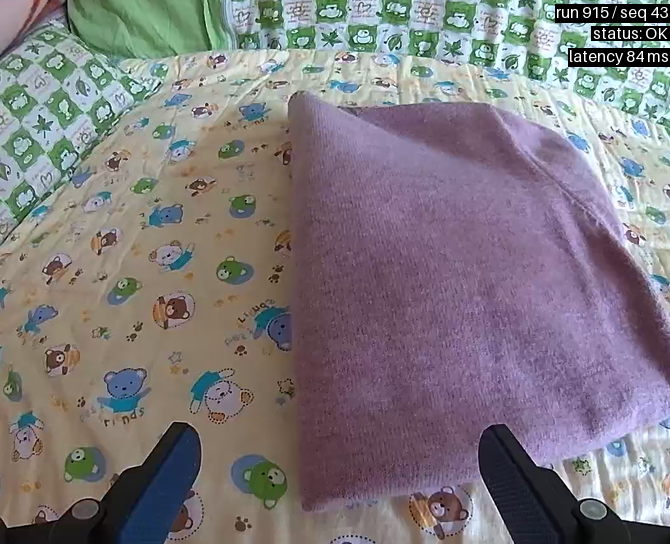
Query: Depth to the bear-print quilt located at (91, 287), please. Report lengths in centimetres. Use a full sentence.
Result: The camera is separated from the bear-print quilt located at (91, 287) by 27.4 centimetres.
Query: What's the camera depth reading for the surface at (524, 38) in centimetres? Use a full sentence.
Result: The camera's distance to the surface at (524, 38) comes out to 42.7 centimetres.
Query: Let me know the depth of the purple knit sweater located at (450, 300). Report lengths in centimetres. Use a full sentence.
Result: In this image, the depth of the purple knit sweater located at (450, 300) is roughly 19.2 centimetres.
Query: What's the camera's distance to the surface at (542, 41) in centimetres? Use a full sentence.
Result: The distance between the lens and the surface at (542, 41) is 41.7 centimetres.
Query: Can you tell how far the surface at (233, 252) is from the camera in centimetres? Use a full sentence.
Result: Along the camera's viewing axis, the surface at (233, 252) is 29.5 centimetres out.
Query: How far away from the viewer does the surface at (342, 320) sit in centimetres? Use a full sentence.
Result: Relative to the camera, the surface at (342, 320) sits at a depth of 19.0 centimetres.
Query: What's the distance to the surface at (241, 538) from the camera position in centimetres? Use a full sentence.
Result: The estimated depth of the surface at (241, 538) from the camera is 15.2 centimetres.
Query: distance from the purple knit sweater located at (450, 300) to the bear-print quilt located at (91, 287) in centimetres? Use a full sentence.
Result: A string stretched from the purple knit sweater located at (450, 300) to the bear-print quilt located at (91, 287) would measure 26.5 centimetres.
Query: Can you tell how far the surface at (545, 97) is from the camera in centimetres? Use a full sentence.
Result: The camera sees the surface at (545, 97) at a depth of 43.0 centimetres.
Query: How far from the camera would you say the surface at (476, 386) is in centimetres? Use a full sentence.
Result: In camera coordinates, the surface at (476, 386) has a depth of 17.4 centimetres.
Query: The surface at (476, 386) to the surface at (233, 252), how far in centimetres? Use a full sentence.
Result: The surface at (476, 386) and the surface at (233, 252) sit about 20.0 centimetres from each other.
